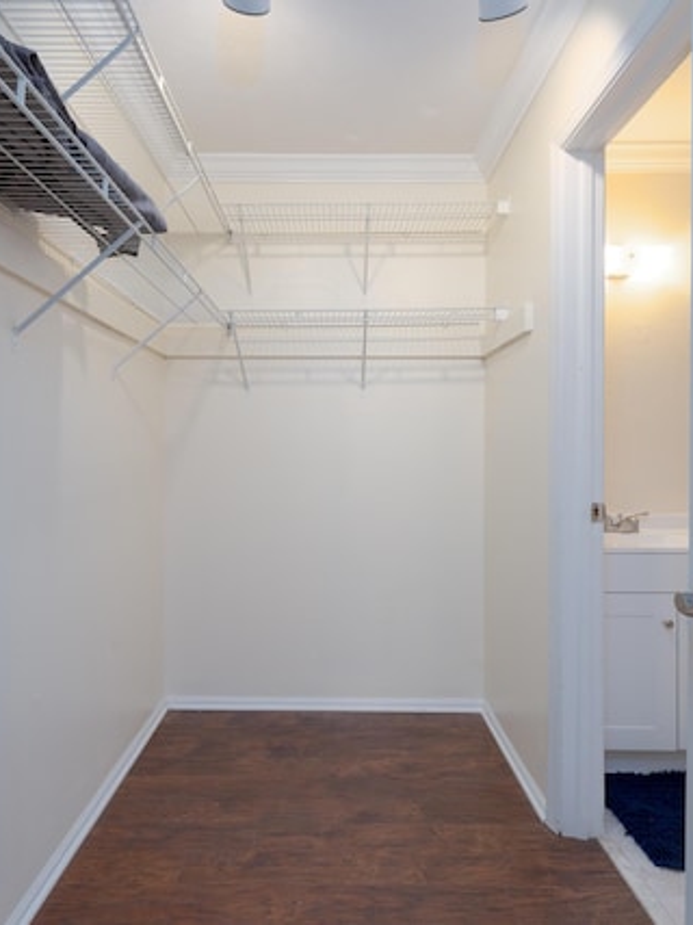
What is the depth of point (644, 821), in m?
1.85
